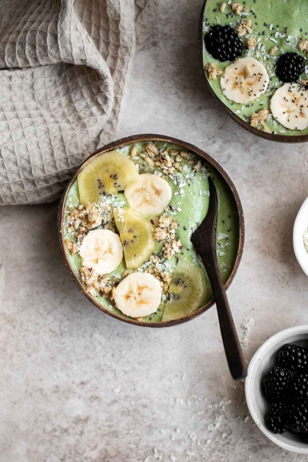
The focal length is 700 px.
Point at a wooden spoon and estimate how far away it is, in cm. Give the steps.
Location: (218, 286)
Opposite edges: (209, 177), (236, 379)
Size in the image = sqrt((236 - 209)**2 + (379 - 177)**2) = 204 px
True size ~ 13.9 cm
Distance from the camera = focal length * true size / size in the image = 700 * 13.9 / 204 = 47.7 cm
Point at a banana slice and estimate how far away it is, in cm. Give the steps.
Location: (138, 294)
Opposite edges: (116, 306), (159, 283)
Size in the image = sqrt((159 - 116)**2 + (306 - 283)**2) = 49 px
True size ~ 3.5 cm
Distance from the camera = focal length * true size / size in the image = 700 * 3.5 / 49 = 50.0 cm
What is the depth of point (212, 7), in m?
0.496
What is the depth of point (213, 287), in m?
0.479
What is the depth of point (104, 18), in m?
0.495
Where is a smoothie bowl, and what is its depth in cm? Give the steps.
Location: (148, 228)
Opposite edges: (146, 325), (148, 136)
Size in the image = sqrt((148 - 146)**2 + (325 - 136)**2) = 189 px
True size ~ 13.5 cm
Distance from the camera = focal length * true size / size in the image = 700 * 13.5 / 189 = 50.0 cm
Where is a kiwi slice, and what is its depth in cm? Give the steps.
Location: (134, 236)
Opposite edges: (126, 208), (141, 264)
Size in the image = sqrt((141 - 126)**2 + (264 - 208)**2) = 58 px
True size ~ 4.1 cm
Distance from the camera = focal length * true size / size in the image = 700 * 4.1 / 58 = 49.5 cm
